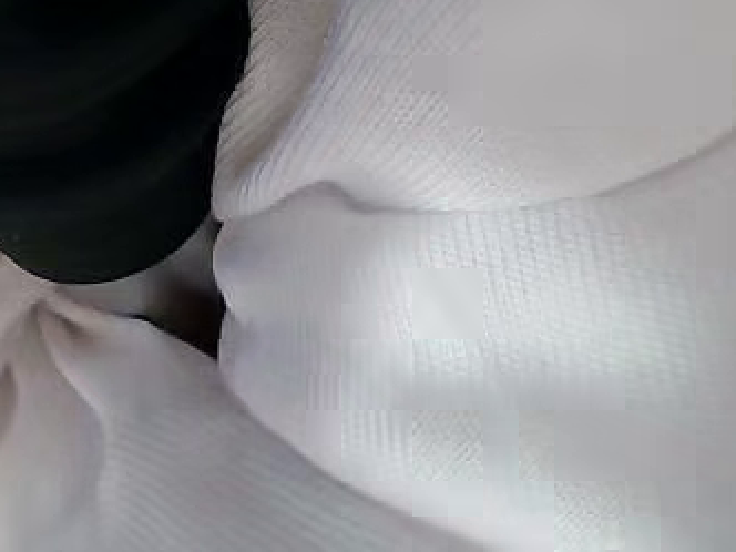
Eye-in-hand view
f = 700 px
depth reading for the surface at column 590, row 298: 62 millimetres
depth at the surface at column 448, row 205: 64 millimetres
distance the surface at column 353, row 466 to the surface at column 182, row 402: 22 millimetres
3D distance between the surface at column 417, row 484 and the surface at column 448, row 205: 26 millimetres
